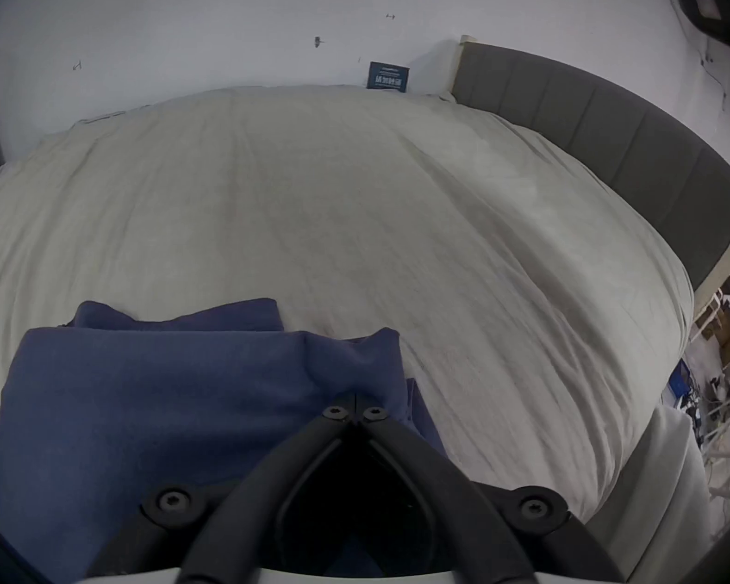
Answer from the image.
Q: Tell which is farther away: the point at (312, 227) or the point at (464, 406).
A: the point at (312, 227)
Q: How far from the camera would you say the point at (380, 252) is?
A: 20.7 centimetres
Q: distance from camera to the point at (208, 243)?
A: 18.0 centimetres
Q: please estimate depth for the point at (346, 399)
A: 10.9 centimetres
